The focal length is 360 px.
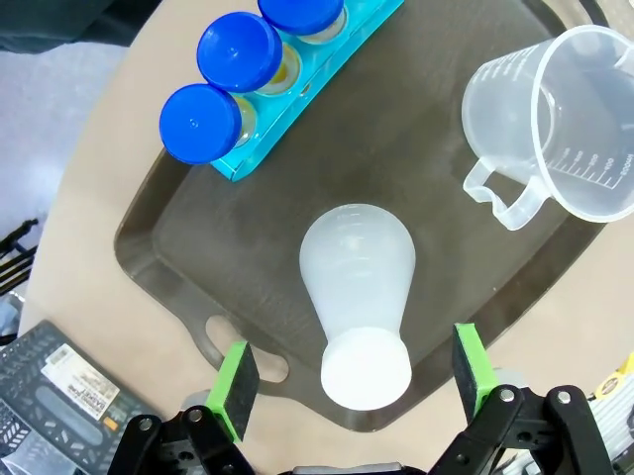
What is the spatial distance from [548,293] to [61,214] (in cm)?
45.9

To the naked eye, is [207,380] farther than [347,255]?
Yes

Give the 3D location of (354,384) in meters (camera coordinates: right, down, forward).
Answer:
(0.014, 0.058, 0.140)

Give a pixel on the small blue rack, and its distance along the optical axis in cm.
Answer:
(297, 95), 18.3 cm

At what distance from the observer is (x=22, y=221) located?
1.281m

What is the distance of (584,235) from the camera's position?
0.760ft

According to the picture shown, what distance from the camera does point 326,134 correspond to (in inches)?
9.54

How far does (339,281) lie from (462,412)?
0.843 feet

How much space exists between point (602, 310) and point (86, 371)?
1.812 ft

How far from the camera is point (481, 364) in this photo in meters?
0.106

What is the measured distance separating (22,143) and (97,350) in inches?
57.34

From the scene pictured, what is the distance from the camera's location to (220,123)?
0.448 feet

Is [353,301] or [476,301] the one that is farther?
[476,301]

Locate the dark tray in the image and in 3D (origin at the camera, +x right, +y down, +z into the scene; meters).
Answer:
(188, 248), at (-0.107, 0.004, 0.281)

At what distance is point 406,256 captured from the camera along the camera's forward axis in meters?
0.228

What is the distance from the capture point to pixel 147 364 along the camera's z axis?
33.5 cm

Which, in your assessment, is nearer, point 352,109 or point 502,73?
point 502,73

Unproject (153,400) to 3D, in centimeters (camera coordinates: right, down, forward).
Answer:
(-19.1, 18.0, 35.4)

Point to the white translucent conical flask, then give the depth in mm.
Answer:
[359,298], 169 mm

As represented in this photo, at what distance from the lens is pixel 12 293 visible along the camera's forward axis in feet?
4.544
